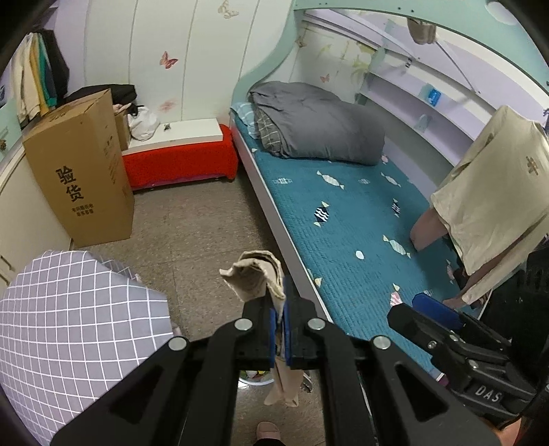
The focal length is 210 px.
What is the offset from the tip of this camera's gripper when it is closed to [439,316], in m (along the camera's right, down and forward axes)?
(0.155, 0.048, 0.013)

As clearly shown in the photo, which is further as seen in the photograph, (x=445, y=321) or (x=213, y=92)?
(x=213, y=92)

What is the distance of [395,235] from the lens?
0.959 metres

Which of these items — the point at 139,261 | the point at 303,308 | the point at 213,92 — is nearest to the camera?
the point at 303,308

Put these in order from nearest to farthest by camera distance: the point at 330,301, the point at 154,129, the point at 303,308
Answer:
the point at 303,308
the point at 330,301
the point at 154,129

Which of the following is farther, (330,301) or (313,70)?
(313,70)

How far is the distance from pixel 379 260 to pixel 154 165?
1.388m

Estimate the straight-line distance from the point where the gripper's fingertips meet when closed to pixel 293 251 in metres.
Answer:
0.701

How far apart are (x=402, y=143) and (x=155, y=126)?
6.161 feet

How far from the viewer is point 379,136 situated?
1.203 m

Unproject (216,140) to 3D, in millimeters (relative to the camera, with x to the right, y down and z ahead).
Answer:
(-395, -581, 1261)

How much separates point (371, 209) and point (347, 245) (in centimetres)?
34.4

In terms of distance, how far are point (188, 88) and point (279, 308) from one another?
1592 mm

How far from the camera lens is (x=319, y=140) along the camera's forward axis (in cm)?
108.8

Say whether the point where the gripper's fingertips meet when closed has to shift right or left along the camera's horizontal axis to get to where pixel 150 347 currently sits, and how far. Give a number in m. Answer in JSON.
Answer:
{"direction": "left", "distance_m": 0.198}

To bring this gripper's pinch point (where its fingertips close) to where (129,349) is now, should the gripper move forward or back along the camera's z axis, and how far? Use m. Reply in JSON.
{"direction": "forward", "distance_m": 0.104}

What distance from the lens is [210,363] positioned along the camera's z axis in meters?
0.057

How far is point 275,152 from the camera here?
3.606ft

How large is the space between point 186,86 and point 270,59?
0.623 m

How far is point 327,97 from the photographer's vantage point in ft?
4.345

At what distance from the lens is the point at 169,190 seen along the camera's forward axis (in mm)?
1379

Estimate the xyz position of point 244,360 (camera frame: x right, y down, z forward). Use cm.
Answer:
(-1.1, 4.7, 6.5)

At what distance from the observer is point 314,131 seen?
3.466 feet

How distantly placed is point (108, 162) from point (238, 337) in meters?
1.128

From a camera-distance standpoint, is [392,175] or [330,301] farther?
[392,175]

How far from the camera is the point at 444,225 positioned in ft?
2.095

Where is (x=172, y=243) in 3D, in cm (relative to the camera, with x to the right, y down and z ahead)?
(-61.5, 8.2, 114.4)
